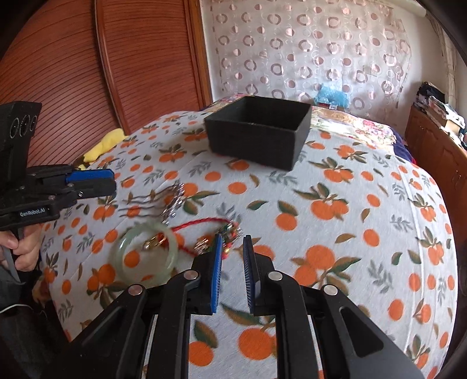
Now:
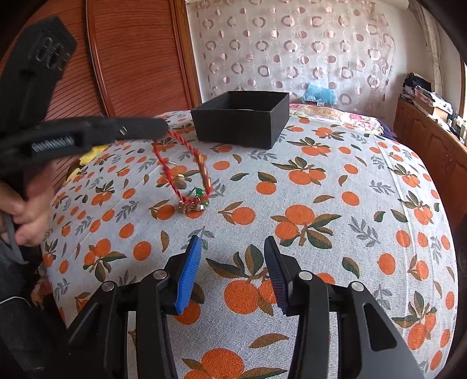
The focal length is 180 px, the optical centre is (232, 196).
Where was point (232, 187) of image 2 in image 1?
[249, 219]
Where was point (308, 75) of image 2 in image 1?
[321, 76]
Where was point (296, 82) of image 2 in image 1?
[310, 82]
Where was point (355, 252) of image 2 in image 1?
[369, 299]
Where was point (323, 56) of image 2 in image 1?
[338, 58]
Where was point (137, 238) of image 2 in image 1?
[144, 270]
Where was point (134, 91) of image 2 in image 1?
[143, 84]
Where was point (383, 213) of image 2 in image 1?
[400, 254]
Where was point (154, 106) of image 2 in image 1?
[164, 100]
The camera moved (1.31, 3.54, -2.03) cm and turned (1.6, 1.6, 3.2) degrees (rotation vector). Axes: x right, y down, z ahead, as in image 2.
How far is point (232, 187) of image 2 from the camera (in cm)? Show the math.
Match in image 1: (249, 219)
Lens distortion: small
With the camera's turn undone = (249, 219) rotated by (-1.6, -1.6, -3.2) degrees = (245, 223)
Disparity in y = 223 − 187 = 36 px
Pixels from centre = 223 − 196 = 27 px
Depth = (focal length × move down − pixels from centre × move ahead) / disparity = (180 × 3.54 − 27 × (-2.03)) / 36 = (637.2 − (-54.81)) / 36 = 692.01 / 36 = 19.2 cm
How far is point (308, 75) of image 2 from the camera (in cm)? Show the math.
Match in image 1: (321, 76)
Lens distortion: too large to triangulate
Depth ≈ 150.5 cm
